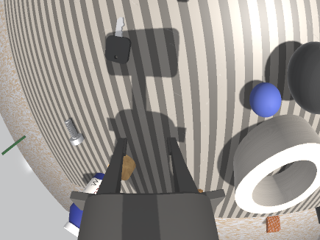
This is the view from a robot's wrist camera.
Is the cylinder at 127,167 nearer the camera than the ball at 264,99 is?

no

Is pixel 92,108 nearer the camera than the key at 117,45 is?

no

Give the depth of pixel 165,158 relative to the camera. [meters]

0.202 meters

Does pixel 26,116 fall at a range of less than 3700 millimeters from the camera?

yes

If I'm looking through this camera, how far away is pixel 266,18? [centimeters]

9.0 centimeters

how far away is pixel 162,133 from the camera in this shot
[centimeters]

18.1 centimeters

